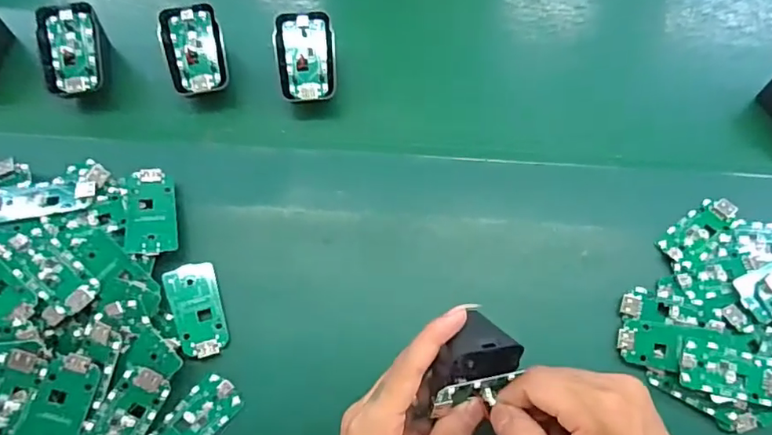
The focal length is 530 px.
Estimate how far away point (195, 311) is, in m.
0.348
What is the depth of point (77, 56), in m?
0.394
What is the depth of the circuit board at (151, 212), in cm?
36.4
